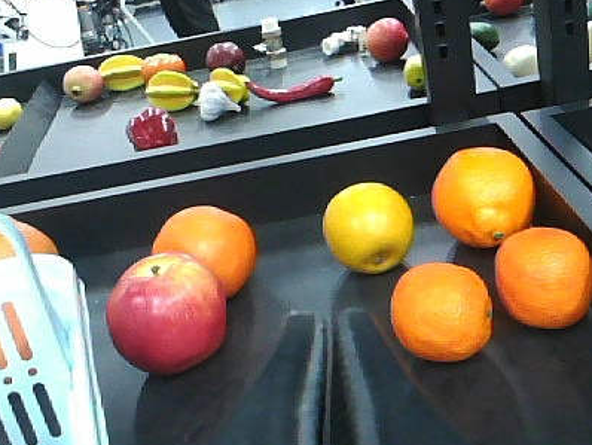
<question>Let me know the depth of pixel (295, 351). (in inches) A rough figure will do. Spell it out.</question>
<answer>four inches</answer>
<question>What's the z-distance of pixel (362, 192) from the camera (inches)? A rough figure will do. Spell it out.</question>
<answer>twenty-seven inches</answer>
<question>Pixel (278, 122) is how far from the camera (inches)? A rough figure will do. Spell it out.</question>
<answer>forty-six inches</answer>
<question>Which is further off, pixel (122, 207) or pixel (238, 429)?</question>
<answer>pixel (122, 207)</answer>
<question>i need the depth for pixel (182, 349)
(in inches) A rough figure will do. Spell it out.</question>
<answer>twenty-three inches</answer>
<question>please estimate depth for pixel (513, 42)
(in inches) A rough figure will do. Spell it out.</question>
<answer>fifty-two inches</answer>
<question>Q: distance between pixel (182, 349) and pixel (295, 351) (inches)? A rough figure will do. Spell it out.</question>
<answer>twenty inches</answer>
